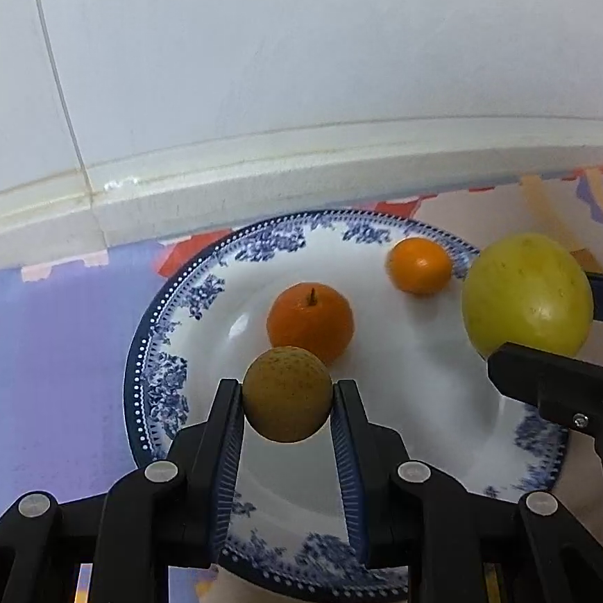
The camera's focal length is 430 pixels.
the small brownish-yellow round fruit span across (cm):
2.4
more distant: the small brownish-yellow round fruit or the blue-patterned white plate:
blue-patterned white plate
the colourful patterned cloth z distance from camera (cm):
20.5
